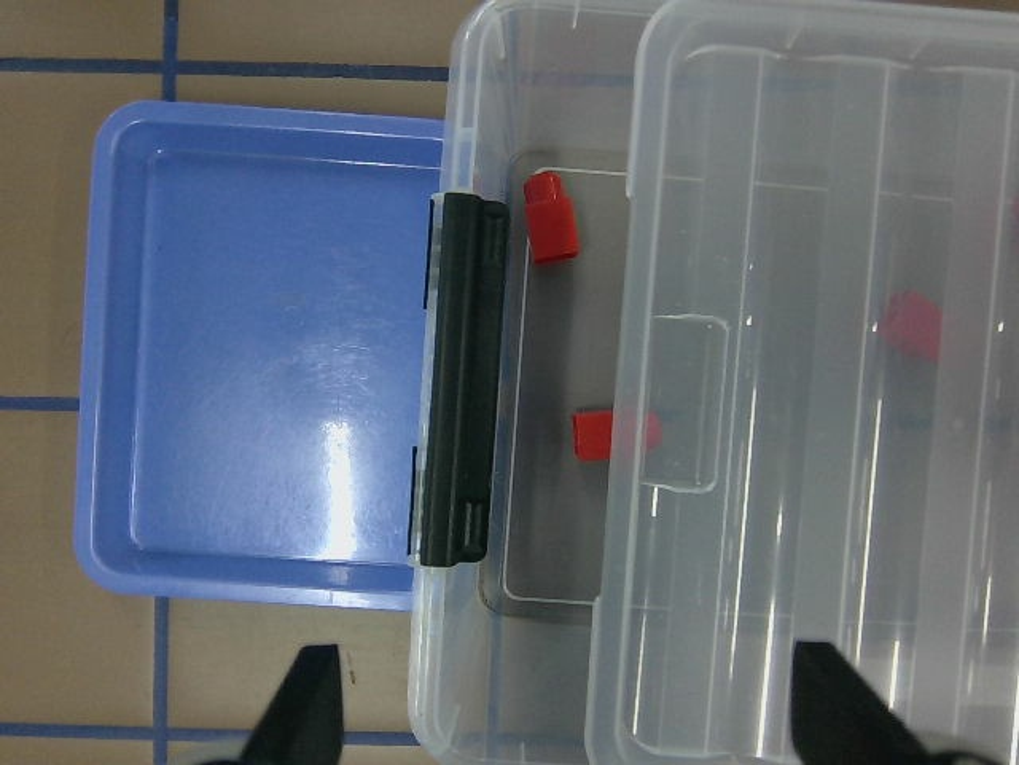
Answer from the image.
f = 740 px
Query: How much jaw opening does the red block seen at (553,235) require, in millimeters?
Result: 32mm
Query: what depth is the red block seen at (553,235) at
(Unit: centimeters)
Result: 48.9cm
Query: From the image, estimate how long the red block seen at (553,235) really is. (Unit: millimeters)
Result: 60mm
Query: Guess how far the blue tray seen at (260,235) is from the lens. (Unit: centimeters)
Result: 52.0cm
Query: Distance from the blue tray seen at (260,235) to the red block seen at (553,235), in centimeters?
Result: 20.8cm
